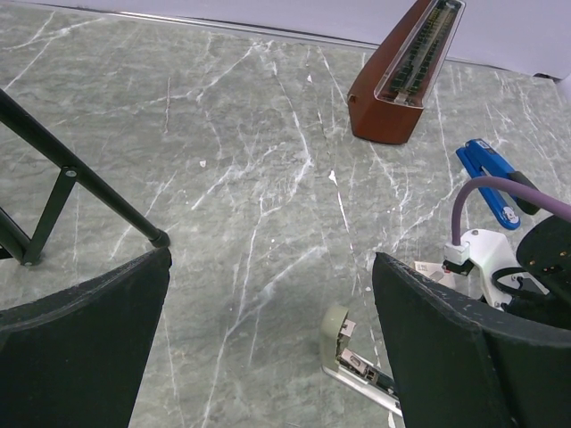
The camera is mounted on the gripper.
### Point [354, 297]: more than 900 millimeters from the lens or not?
No

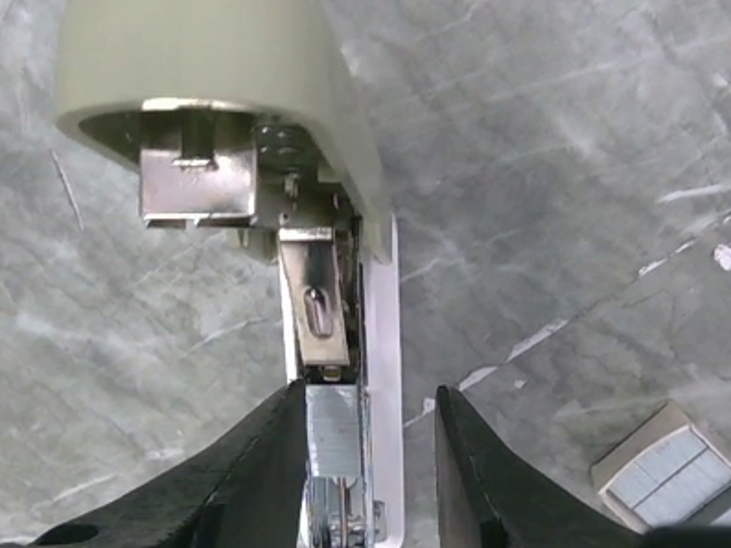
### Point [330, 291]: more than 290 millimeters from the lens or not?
No

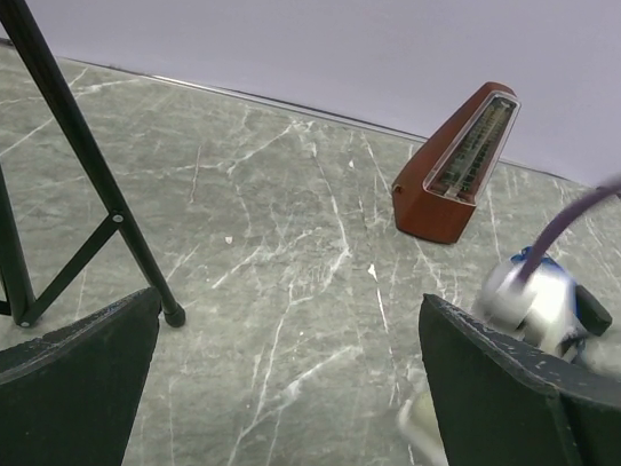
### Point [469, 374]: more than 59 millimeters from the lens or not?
Yes

